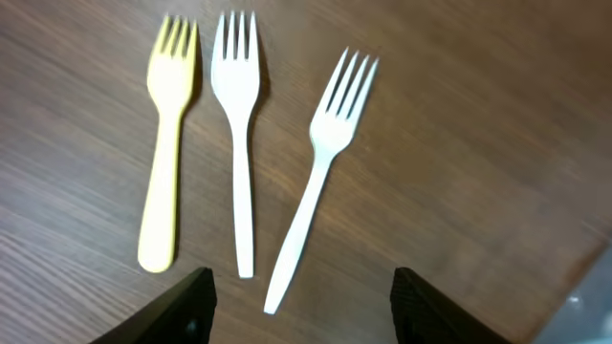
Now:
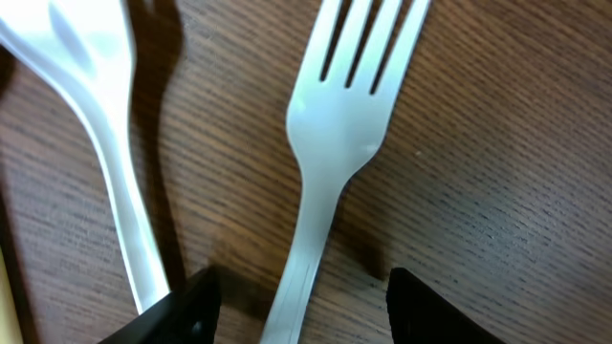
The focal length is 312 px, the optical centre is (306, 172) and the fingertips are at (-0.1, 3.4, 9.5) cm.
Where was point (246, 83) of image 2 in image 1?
[295, 109]
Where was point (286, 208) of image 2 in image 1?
[305, 168]
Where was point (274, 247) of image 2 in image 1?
[298, 186]
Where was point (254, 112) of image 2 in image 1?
[297, 122]
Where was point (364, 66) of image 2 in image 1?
[344, 107]
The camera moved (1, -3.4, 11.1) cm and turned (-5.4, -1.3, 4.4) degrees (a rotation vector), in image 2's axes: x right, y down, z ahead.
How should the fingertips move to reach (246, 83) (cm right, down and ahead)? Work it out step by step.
Match in image 1: (295, 109)
Lens distortion: small
Without the rotation = (295, 109) rotated by (5.4, 1.3, -4.4) degrees = (296, 79)
Shift in x = 296 − 246 = 50 px
Pixels from centre = 296 − 306 = -10 px
Depth = (focal length × move right − pixels from centre × move ahead) ÷ shift = (312 × 1 − (-10) × 11.1) ÷ 50 = (312 − (-111)) ÷ 50 = 423 ÷ 50 = 8.5 cm
Right of the camera = (x − centre x) × depth ÷ focal length = (246 − 306) × 8.5 ÷ 312 = -1.6 cm
Down from the camera = (y − centre y) × depth ÷ focal length = (83 − 172) × 8.5 ÷ 312 = -2.4 cm
From the fingertips = (right, down, depth) − fingertips = (-1.6, -2.4, 8.5) − (-0.1, 3.4, 9.5) = (-1.5, -5.8, -1.0) cm
Between the fingers? no
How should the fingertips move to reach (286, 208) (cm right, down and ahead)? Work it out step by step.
Match in image 1: (305, 168)
Lens distortion: small
Without the rotation = (305, 168) rotated by (5.4, 1.3, -4.4) degrees = (311, 138)
Shift in y = 138 − 208 = -70 px
Pixels from centre = 138 − 172 = -34 px
Depth = (focal length × move down − pixels from centre × move ahead) ÷ shift = (312 × (-3.4) − (-34) × 11.1) ÷ (-70) = (-1060.8 − (-377.4)) ÷ (-70) = -683.4 ÷ (-70) = 9.8 cm
Right of the camera = (x − centre x) × depth ÷ focal length = (286 − 306) × 9.8 ÷ 312 = -0.6 cm
Down from the camera = (y − centre y) × depth ÷ focal length = (208 − 172) × 9.8 ÷ 312 = 1.1 cm
From the fingertips = (right, down, depth) − fingertips = (-0.6, 1.1, 9.8) − (-0.1, 3.4, 9.5) = (-0.5, -2.3, 0.3) cm
Between the fingers? no
